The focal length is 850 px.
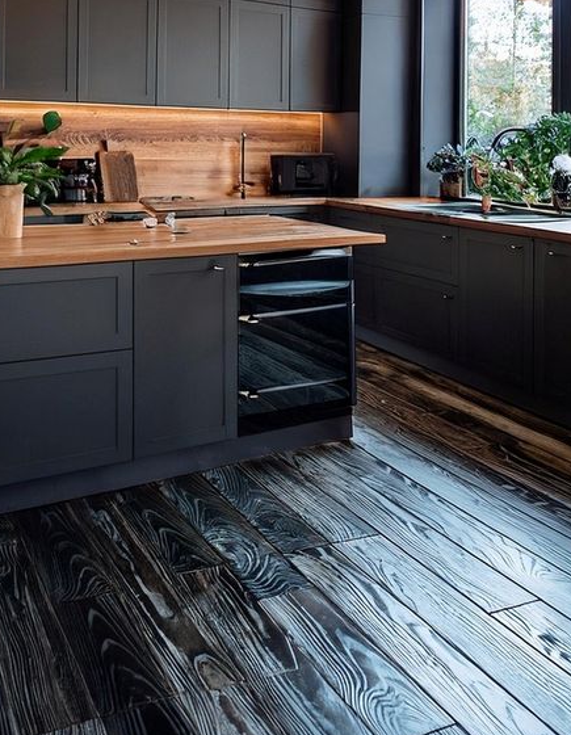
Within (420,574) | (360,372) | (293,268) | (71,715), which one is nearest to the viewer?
(71,715)

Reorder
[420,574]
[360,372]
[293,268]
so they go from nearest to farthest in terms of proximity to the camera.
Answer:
[420,574] < [293,268] < [360,372]

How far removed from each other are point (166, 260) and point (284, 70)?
131 inches

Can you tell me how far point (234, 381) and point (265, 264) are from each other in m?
0.46

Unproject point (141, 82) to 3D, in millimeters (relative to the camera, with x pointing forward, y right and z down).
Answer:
(5299, -929, -1831)

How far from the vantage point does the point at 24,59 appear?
16.0ft

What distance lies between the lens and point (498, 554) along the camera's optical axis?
8.59ft

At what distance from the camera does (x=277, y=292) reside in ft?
10.6

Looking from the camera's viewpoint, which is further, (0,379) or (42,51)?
(42,51)

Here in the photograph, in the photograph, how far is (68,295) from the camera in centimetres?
281

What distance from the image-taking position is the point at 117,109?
556 centimetres

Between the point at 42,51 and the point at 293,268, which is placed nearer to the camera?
the point at 293,268

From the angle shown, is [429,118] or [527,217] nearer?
[527,217]

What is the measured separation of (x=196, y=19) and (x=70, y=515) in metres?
3.75

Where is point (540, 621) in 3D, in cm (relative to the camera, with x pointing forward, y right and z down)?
(225, 65, 64)

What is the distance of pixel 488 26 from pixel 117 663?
4949 millimetres

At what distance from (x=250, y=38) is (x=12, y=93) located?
5.54ft

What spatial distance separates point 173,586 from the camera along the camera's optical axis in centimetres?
242

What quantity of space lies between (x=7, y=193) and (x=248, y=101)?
306cm

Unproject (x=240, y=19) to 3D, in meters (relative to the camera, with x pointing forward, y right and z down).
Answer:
(5.56, -0.30, -2.36)

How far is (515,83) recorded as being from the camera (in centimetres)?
538

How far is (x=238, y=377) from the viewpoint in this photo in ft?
10.6

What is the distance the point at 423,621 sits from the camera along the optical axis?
2.25 metres
